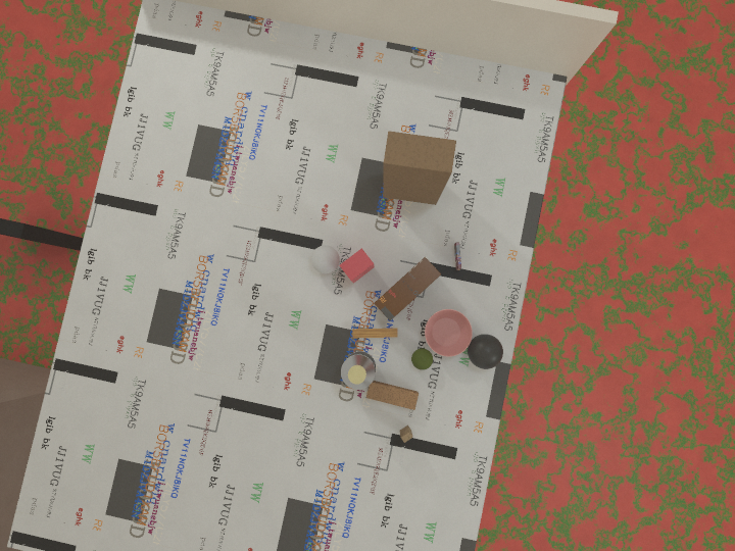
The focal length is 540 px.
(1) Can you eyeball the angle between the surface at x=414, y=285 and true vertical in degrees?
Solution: 90
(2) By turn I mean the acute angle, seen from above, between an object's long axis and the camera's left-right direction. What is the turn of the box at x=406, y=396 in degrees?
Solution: 14
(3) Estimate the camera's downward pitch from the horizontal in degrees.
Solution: 86
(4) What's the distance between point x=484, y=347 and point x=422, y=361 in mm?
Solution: 114
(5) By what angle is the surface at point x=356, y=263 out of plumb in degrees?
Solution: 90
